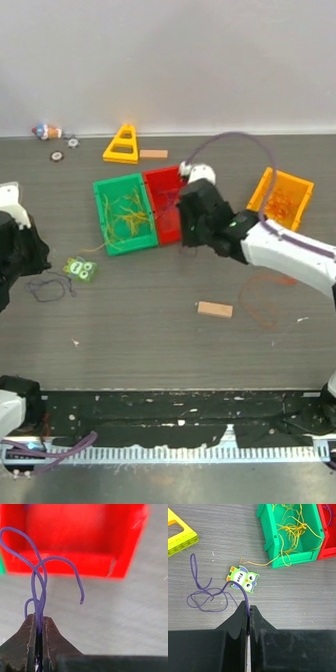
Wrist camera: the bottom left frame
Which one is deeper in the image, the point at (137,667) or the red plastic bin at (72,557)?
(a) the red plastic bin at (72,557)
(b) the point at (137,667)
(a) the red plastic bin at (72,557)
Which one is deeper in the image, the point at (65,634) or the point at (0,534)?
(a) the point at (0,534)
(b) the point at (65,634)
(b) the point at (65,634)
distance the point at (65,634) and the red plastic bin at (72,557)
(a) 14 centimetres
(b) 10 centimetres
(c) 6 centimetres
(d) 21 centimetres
(b) 10 centimetres
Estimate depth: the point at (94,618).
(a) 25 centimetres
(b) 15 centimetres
(a) 25 centimetres
